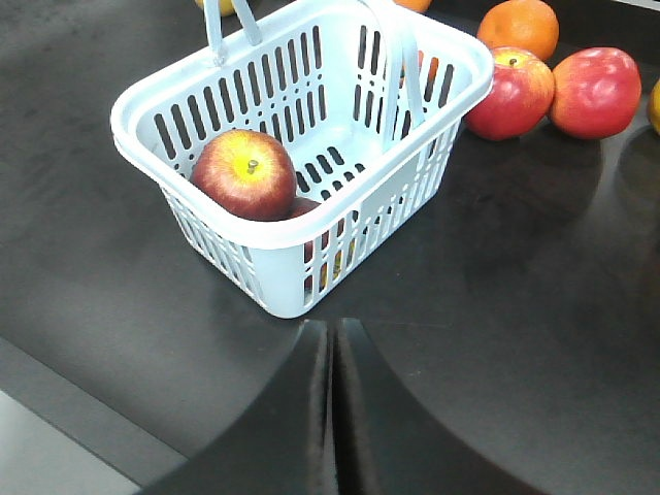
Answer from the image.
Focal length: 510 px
Depth check: which is nearer the camera, point (274, 290) or point (317, 151)?

point (274, 290)

Taking 80 cm as the threshold, is point (397, 249) beyond it from the camera? Return a boolean.

false

Check whether the distance from the camera to point (620, 344) is below 17 cm. Return a boolean.

false

depth check: point (224, 364) beyond point (418, 128)? Return a boolean.

true

Estimate the distance from the camera to point (512, 446).

35.9 cm

